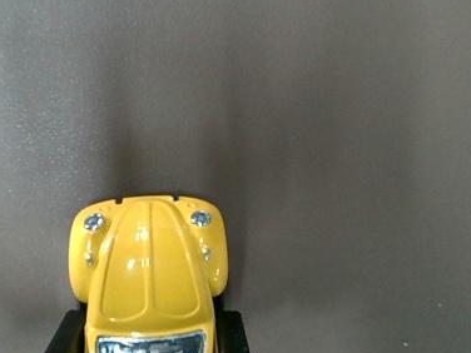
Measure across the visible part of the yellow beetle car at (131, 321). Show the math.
Physical size ≈ 3.5 cm
Opposite edges: (87, 321), (213, 321)
Size in the image = 213 − 87 = 126 px
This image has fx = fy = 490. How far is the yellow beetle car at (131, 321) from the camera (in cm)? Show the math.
Distance = focal length × physical size ÷ size in the image = 490 × 3.5 ÷ 126 = 13.6 cm
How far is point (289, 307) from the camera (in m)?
0.17
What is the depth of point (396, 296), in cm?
17.2
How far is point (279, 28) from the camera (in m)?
0.16
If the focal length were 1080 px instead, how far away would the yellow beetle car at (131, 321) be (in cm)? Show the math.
Distance = focal length × physical size ÷ size in the image = 1080 × 3.5 ÷ 126 = 30.0 cm
